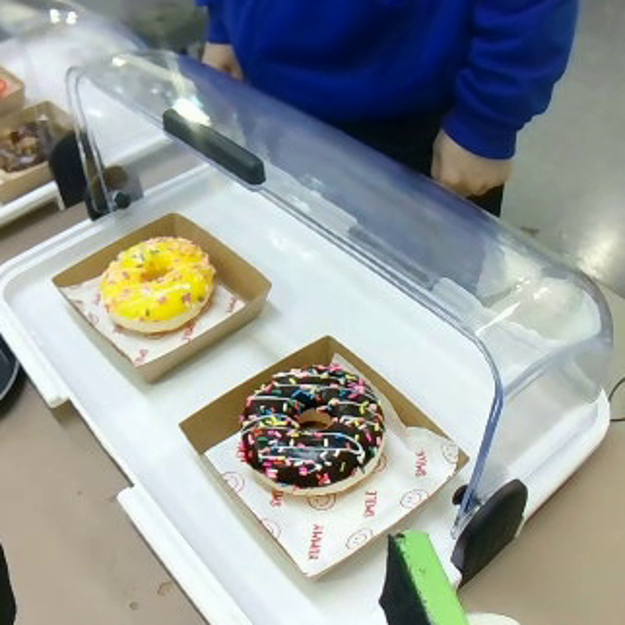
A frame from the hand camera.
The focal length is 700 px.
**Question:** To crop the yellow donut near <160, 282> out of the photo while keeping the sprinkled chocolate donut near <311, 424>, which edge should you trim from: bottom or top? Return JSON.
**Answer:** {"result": "top"}

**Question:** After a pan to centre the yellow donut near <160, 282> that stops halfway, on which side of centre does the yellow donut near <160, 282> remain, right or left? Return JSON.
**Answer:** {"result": "left"}

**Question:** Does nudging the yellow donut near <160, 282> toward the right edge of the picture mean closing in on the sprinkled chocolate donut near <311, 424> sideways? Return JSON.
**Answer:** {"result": "yes"}

